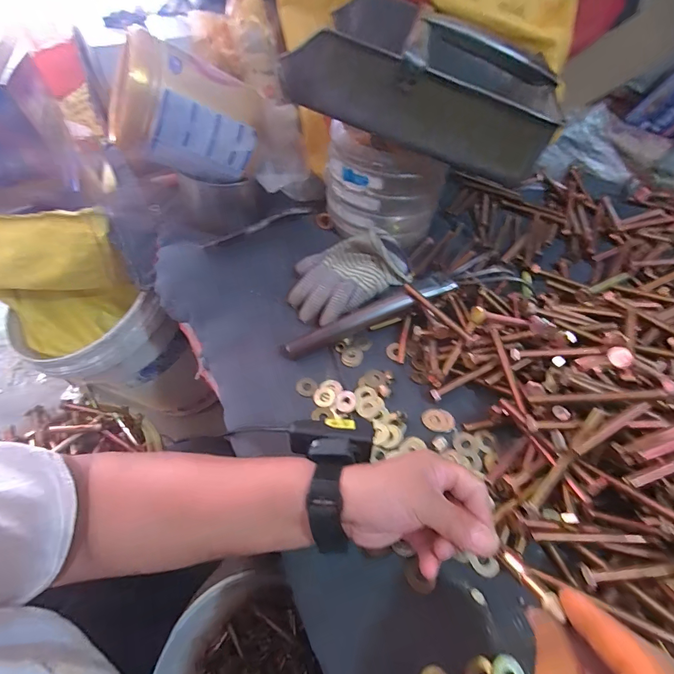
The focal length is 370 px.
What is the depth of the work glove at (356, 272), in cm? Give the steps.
Edges: (289, 304), (398, 246)
Real size ~ 16.4 cm
Size in pixels = sqrt((398 - 289)**2 + (304 - 246)**2) = 123 px
Distance = focal length * real size / size in pixels = 370 * 16.4 / 123 = 49.3 cm
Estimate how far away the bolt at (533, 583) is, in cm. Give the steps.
Edges: (499, 552), (567, 620)
Real size ~ 5.9 cm
Size in pixels = sqrt((567 - 499)**2 + (620 - 552)**2) = 96 px
Distance = focal length * real size / size in pixels = 370 * 5.9 / 96 = 22.7 cm
